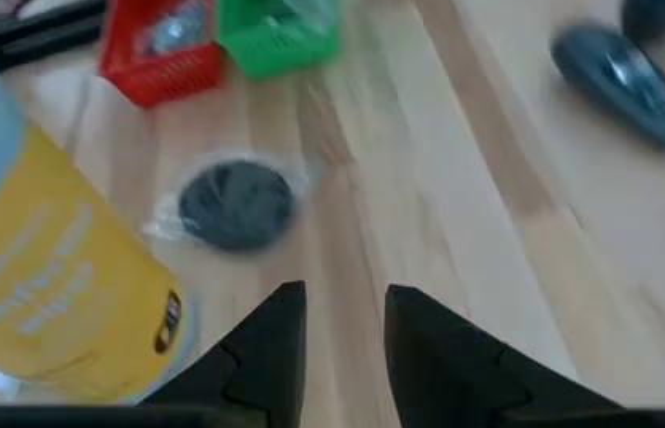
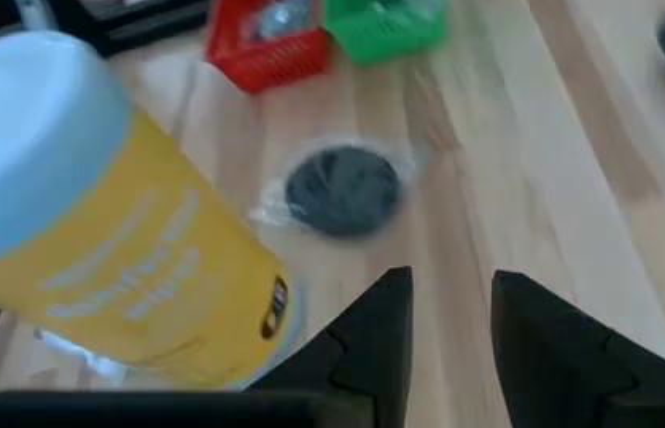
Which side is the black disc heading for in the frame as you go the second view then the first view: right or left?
Left
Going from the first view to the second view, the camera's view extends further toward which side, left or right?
Left
